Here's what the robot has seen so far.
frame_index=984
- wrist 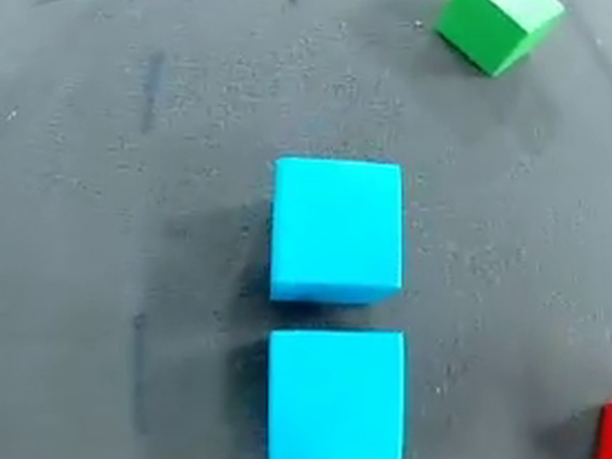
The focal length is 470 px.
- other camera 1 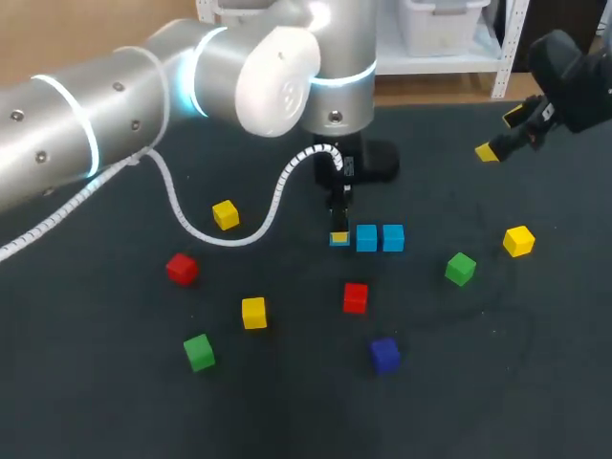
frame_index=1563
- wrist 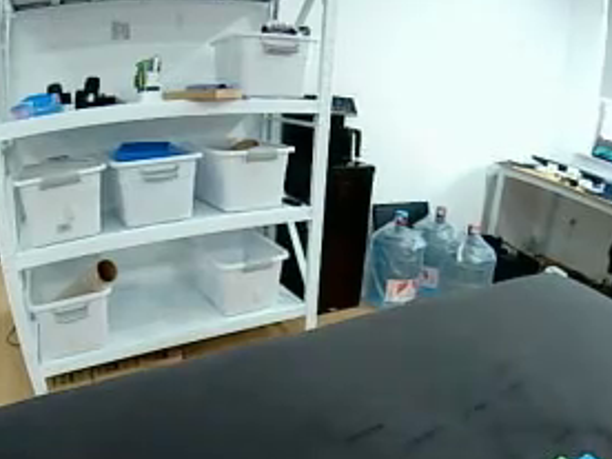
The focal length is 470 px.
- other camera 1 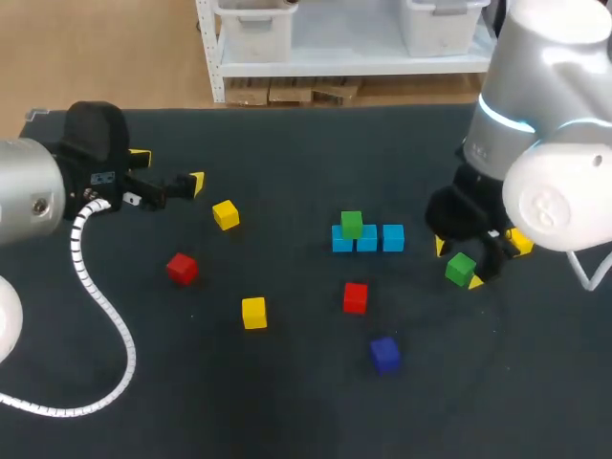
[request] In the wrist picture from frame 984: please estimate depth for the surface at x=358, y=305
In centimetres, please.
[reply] 13.0 centimeters.
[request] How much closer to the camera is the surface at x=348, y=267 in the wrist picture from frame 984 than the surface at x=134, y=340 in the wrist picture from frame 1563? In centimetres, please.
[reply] 141.7 centimeters.
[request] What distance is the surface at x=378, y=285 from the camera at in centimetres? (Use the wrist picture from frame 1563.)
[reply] 220.8 centimeters.
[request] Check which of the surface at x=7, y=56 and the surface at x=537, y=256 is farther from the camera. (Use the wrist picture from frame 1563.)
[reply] The surface at x=537, y=256.
